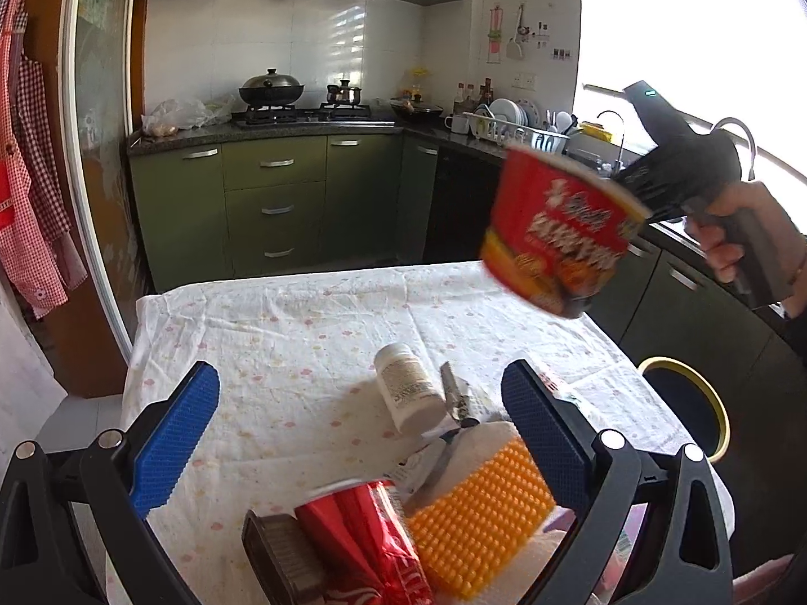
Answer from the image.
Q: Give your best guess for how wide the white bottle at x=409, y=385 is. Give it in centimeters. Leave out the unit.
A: 4.5
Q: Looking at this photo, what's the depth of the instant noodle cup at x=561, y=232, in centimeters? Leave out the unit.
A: 19.1
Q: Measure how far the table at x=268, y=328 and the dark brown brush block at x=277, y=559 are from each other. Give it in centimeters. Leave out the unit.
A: 27.2
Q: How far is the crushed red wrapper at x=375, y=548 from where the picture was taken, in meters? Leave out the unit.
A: 0.133
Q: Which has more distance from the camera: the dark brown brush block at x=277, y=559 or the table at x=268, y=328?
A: table
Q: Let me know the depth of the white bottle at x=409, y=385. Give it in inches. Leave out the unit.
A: 10.9
